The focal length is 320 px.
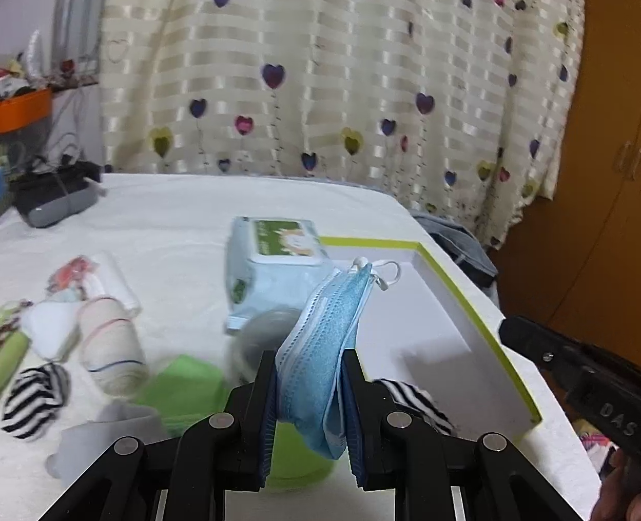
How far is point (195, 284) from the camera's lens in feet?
1.039

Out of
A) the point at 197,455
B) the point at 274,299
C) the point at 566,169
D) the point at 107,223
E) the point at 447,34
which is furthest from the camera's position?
the point at 566,169

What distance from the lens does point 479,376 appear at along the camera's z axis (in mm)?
276

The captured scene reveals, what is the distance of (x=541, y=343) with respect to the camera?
137mm

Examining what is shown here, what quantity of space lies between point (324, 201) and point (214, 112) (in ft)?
1.142

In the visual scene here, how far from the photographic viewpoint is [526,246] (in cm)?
93.6

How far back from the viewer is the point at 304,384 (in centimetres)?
10.0

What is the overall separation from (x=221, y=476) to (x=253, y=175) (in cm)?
78.1

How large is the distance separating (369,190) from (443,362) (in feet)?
1.429

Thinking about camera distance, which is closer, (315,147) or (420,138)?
(315,147)

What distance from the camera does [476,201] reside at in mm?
979

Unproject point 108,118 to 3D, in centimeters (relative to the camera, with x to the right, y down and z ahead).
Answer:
(-43.0, -30.0, 49.6)

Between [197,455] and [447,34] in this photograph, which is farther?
[447,34]

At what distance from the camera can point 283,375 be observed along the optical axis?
4.09 inches

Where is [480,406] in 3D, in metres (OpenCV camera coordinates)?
(0.151, 0.133, 0.245)

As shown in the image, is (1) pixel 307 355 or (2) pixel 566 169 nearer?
(1) pixel 307 355

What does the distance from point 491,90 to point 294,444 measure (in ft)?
3.287

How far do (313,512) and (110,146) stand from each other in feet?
2.304

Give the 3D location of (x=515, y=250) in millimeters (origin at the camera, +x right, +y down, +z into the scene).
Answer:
(698, -45, 981)

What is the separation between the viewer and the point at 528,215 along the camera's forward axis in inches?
36.51

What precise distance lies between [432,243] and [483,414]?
12.67 inches

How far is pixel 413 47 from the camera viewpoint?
666 mm

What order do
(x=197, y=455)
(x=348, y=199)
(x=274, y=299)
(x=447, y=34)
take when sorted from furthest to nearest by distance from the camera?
(x=447, y=34) > (x=348, y=199) > (x=274, y=299) > (x=197, y=455)
